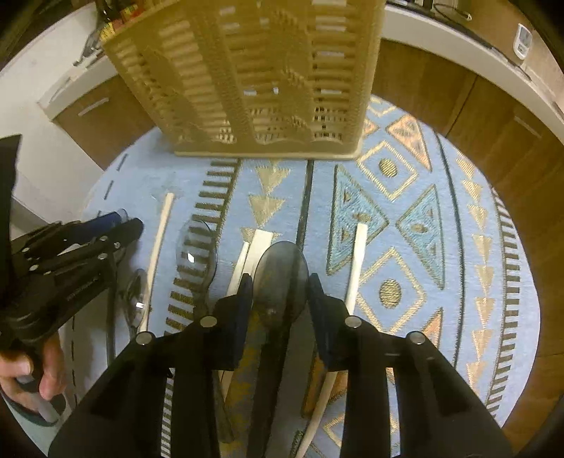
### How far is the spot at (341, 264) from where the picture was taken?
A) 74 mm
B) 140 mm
B)

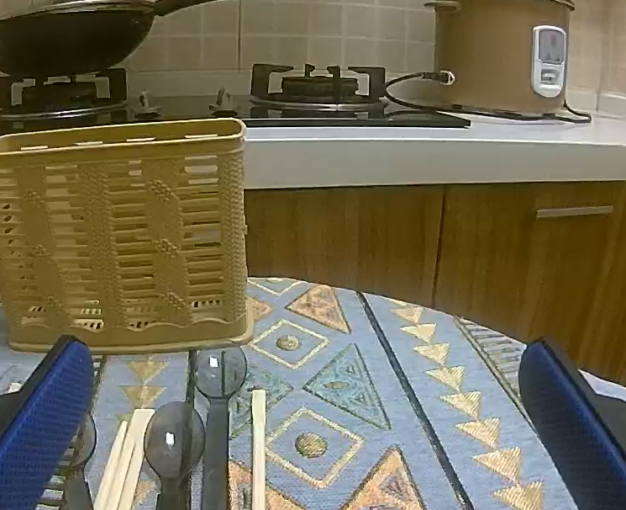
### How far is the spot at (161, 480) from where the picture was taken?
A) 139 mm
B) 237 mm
B)

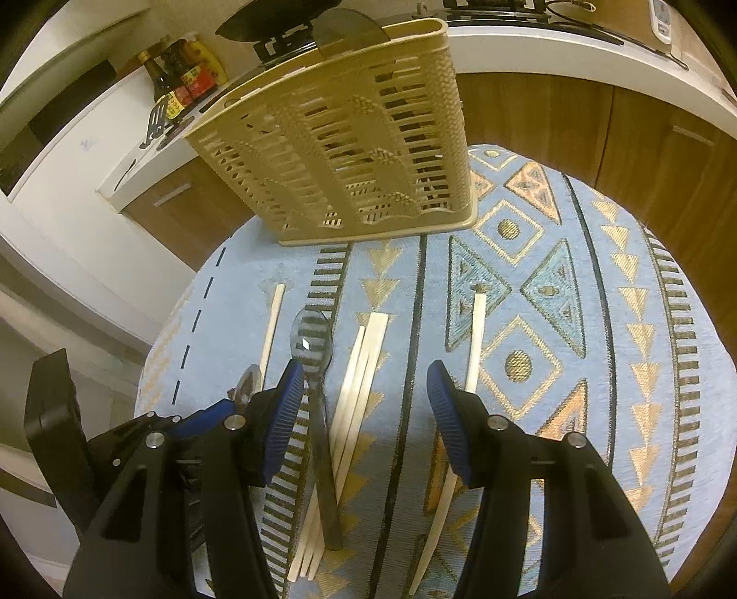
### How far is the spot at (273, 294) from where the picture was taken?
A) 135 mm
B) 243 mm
B)

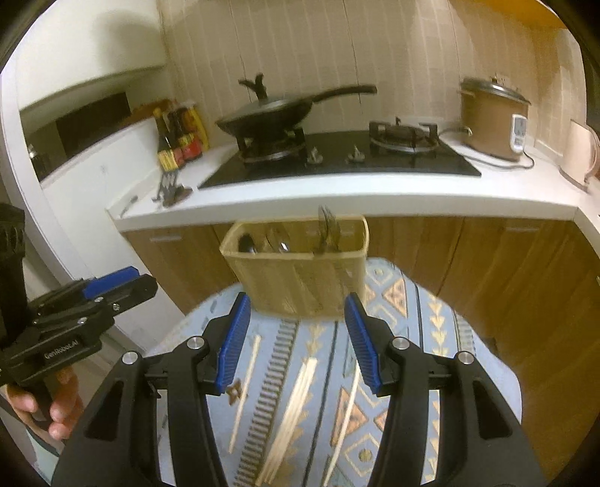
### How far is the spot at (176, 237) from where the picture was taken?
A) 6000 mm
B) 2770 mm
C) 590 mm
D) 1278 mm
C)

